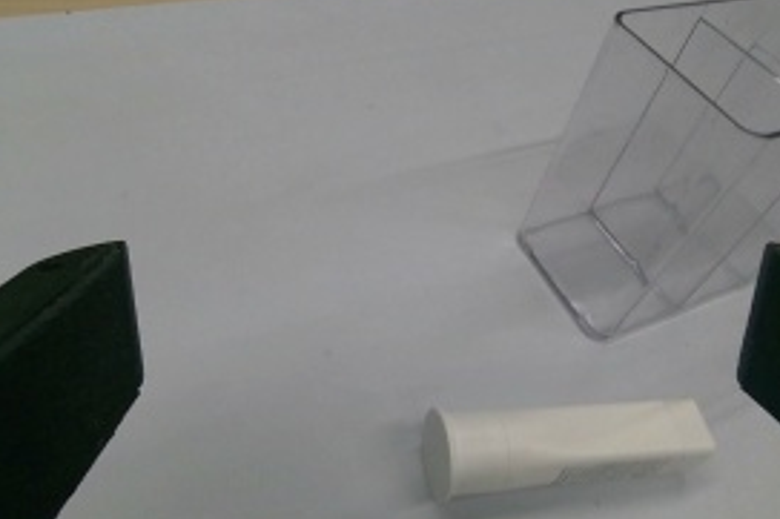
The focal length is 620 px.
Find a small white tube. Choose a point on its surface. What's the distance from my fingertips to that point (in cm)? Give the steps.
Where the fingertips would meet: at (455, 293), depth ≈ 11.2 cm
Small white tube: at (566, 445), depth ≈ 18.2 cm
Ahead = object depth - fingertip depth = 18.2 - 11.2 = 7.0 cm
Right of the fingertips ≈ 3.9 cm
Down from the fingertips ≈ 4.9 cm
Total distance = √(ahead² + right² + down²) = √(7.0² + 3.9² + 4.9²) = 9.4 cm
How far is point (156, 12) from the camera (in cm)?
32.4
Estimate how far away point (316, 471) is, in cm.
18.7
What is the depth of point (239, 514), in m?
0.175
